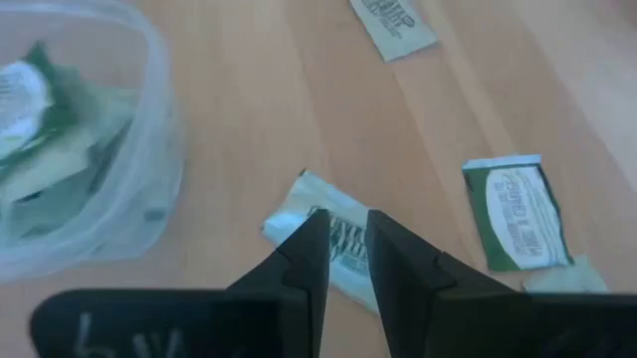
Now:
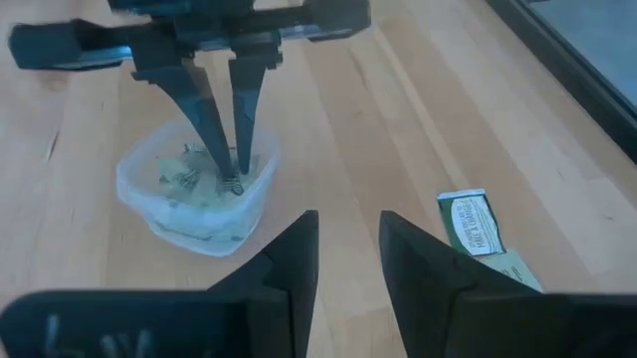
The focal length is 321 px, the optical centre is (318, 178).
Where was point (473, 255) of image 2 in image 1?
[520, 267]
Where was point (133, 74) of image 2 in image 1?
moved
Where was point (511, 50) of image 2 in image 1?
out of view
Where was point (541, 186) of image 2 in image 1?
[629, 154]
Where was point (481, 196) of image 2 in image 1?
[534, 167]
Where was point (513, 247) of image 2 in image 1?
[583, 254]
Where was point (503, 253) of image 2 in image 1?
[569, 265]
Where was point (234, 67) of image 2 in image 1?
moved
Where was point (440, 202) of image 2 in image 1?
[468, 175]
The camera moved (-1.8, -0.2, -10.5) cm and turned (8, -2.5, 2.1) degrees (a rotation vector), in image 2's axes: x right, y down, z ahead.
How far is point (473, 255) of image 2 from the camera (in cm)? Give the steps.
In image 1: (520, 267)
Lens distortion: small
With the camera's turn undone = (520, 267) rotated by (-8, 2.5, -2.1) degrees = (555, 313)
Disparity in x = 555 - 473 = 82 px
Pixels from centre = 555 - 318 = 237 px
Depth = (focal length · move right - pixels from centre · move ahead) / disparity = (321 · (-1.8) - 237 · (-10.5)) / 82 = (-577.8 - (-2488.5)) / 82 = 1910.7 / 82 = 23.3 cm
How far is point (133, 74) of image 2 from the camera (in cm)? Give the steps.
In image 1: it moved, so can't triangulate
Depth ≈ 16.7 cm
